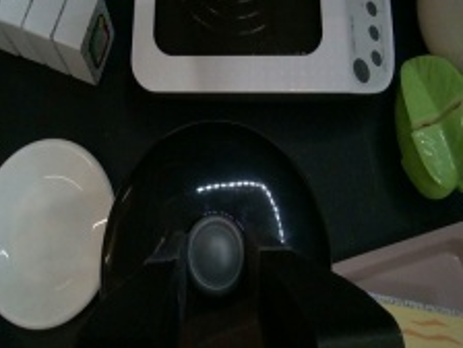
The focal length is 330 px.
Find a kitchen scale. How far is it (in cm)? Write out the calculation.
Location: (255, 17)
Edge pixels: (135, 18), (389, 18)
Apparent span = 389 - 135 = 254 px
True span: about 17.9 cm
Depth = focal length * true span / apparent span = 330 * 17.9 / 254 = 23.3 cm
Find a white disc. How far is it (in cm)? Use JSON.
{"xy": [50, 233], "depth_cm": 23.6}
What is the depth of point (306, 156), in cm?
24.2
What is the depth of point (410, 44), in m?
0.25
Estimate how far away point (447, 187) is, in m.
0.20
